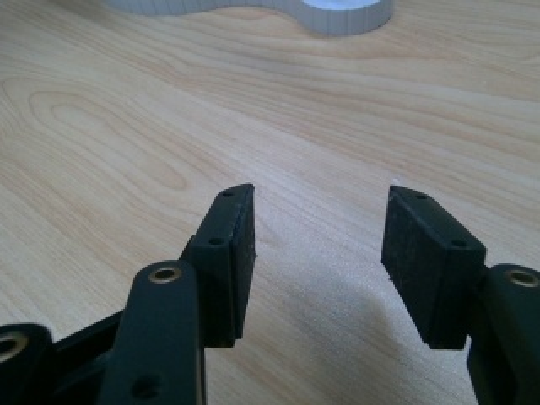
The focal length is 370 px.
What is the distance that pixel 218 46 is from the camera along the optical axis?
0.22 meters

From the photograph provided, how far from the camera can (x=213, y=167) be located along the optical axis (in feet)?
0.53

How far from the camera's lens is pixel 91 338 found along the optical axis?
6.7 centimetres

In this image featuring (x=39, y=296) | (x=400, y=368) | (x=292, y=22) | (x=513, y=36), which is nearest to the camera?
(x=400, y=368)

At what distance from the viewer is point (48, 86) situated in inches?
8.44

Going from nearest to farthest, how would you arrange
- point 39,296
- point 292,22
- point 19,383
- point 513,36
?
point 19,383, point 39,296, point 513,36, point 292,22

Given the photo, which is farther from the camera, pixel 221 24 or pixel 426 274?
pixel 221 24

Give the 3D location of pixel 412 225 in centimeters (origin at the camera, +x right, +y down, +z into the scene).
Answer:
(3.3, 0.5, 8.2)

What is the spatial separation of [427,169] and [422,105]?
0.04m

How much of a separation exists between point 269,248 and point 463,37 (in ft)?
0.53

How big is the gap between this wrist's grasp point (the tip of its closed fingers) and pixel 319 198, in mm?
33

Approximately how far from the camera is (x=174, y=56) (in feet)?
0.71

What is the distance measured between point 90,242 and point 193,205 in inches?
1.64

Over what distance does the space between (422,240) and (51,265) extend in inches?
5.25

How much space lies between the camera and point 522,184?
13.4 centimetres

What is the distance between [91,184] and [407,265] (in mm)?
138

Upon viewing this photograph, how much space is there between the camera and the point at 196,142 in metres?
0.17

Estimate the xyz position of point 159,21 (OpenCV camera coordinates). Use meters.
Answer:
(-0.072, -0.119, 0.243)

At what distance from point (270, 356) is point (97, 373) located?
0.199ft

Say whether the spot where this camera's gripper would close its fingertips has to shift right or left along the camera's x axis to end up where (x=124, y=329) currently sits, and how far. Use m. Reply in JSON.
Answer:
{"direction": "left", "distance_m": 0.037}

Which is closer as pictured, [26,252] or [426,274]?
[426,274]

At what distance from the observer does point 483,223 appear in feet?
0.42

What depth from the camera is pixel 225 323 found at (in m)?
0.08

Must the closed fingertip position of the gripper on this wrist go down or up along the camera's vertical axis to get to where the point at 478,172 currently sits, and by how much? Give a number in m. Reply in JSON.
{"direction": "up", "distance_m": 0.018}

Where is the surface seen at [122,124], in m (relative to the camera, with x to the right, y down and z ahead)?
(-0.073, -0.039, 0.186)

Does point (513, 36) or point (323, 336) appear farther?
point (513, 36)

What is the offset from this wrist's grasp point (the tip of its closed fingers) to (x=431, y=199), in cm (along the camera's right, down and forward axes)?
(2.4, -0.7, -2.4)
